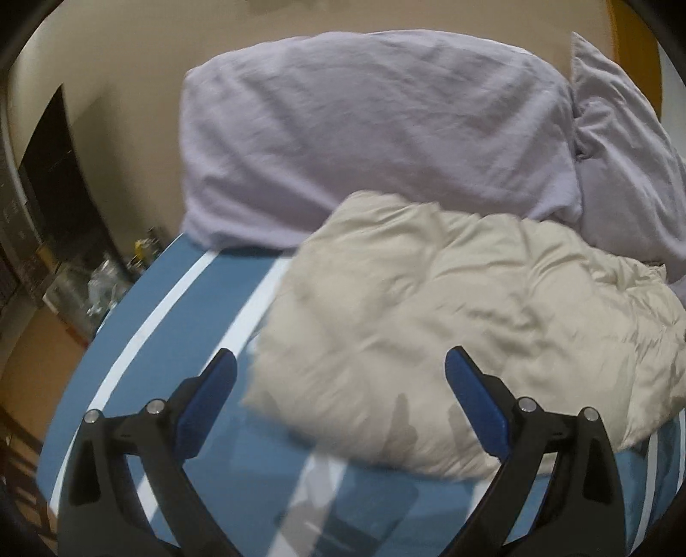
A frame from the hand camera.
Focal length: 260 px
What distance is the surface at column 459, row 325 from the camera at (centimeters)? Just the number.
16.6
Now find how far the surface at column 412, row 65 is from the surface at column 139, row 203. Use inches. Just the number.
33.7
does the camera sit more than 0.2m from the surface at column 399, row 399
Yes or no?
No
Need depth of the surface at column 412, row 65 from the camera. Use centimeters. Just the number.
21.4
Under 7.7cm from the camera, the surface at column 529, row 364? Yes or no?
No
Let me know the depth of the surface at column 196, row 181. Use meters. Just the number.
0.337
